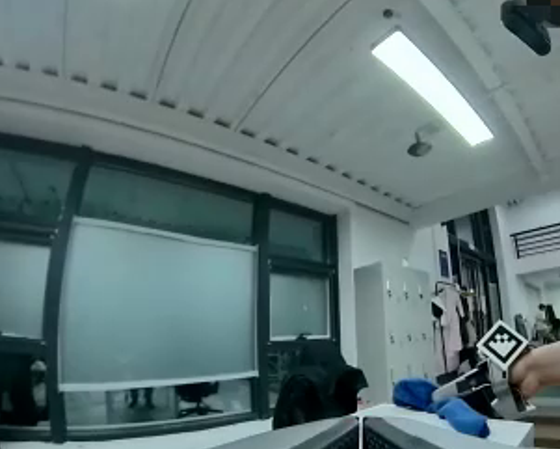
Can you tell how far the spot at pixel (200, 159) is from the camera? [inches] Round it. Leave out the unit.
101
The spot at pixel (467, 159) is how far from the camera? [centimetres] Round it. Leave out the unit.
261
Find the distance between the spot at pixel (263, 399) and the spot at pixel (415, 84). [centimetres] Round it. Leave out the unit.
280
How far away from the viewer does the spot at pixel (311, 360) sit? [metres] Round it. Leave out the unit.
1.10
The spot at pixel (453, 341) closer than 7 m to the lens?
yes
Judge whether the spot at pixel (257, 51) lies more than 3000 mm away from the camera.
no
